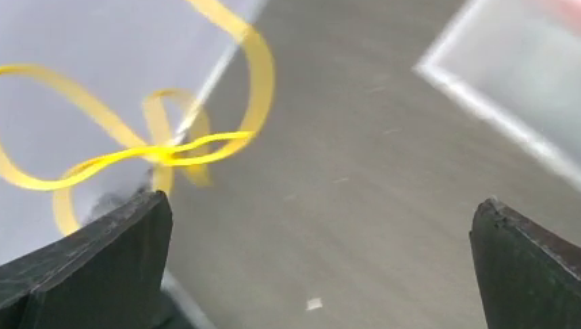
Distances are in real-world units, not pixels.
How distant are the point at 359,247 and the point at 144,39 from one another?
0.44 meters

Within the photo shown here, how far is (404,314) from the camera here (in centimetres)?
52.1

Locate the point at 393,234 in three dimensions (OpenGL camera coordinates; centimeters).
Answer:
(9.8, -6.6, -55.2)

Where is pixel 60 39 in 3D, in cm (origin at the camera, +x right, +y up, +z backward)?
(-28.6, 15.7, -74.5)

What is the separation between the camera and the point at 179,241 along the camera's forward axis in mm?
741

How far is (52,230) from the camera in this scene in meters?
0.86

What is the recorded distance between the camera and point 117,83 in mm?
817

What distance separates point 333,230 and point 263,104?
19.6cm

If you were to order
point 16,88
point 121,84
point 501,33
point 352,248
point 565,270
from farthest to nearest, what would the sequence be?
point 121,84, point 16,88, point 352,248, point 501,33, point 565,270

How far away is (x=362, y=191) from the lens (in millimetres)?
589

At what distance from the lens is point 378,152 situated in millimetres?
590

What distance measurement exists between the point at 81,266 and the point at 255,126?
615mm

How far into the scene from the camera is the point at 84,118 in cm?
81.2

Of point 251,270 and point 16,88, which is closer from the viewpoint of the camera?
point 251,270

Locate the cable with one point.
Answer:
(260, 71)

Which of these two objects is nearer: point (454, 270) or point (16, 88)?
point (454, 270)

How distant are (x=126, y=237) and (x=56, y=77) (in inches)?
26.81

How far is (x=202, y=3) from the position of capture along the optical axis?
83.2 centimetres
